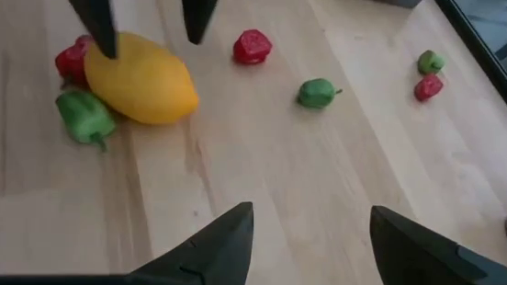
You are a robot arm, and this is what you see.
(1) how long the green pepper @ 88,120 is, in m? Round it.
Solution: 0.04
(2) More than 0.04 m wide: is that true of the green pepper @ 88,120?
Solution: No
